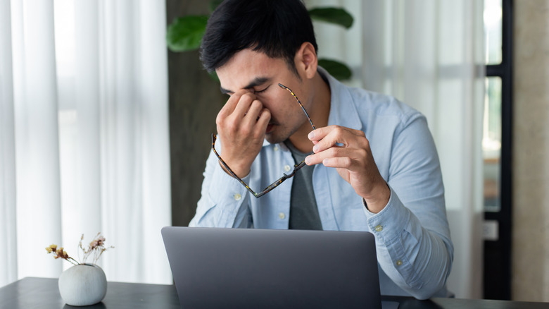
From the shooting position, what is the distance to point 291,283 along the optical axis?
0.82 metres

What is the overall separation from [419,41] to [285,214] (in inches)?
56.7

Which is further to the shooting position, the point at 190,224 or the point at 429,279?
the point at 190,224

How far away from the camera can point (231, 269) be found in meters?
0.84

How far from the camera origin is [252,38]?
4.09ft

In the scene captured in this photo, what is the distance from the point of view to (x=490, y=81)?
96.0 inches

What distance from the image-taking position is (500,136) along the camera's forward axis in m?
2.42

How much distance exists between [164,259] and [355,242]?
1.46 metres

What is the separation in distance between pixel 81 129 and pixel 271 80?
803 mm

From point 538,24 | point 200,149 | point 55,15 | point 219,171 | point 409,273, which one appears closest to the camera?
point 409,273

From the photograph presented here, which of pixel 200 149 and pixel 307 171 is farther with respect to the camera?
pixel 200 149

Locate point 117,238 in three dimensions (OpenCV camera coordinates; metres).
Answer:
(-0.61, 0.33, 1.90)

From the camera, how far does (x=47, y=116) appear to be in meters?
1.51

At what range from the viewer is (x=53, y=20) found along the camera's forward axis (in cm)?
153

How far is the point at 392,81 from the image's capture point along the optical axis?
97.4 inches

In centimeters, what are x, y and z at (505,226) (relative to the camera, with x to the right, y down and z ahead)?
(114, 36, 241)

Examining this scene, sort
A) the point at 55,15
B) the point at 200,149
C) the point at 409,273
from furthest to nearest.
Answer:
the point at 200,149 → the point at 55,15 → the point at 409,273

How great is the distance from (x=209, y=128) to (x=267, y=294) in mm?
1961

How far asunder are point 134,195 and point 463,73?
64.2 inches

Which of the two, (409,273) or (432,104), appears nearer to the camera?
(409,273)

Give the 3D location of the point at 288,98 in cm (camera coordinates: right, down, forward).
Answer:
(4, -15, 130)

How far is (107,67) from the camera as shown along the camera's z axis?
72.7 inches

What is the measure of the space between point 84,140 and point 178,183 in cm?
77
